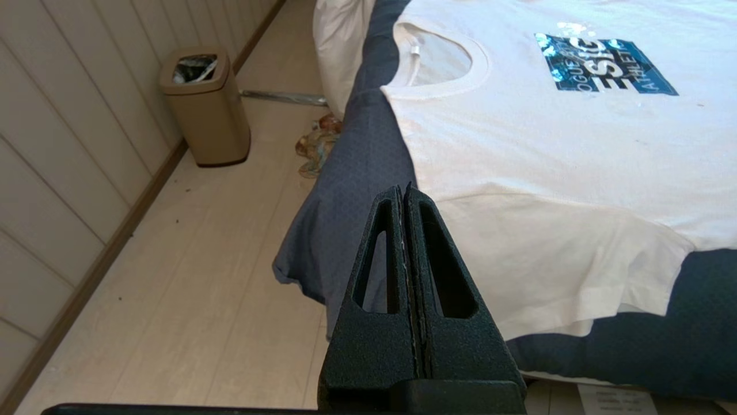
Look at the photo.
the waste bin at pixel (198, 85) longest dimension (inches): 16.2
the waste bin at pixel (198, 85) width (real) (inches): 8.4
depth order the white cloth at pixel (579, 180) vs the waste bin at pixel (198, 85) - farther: waste bin
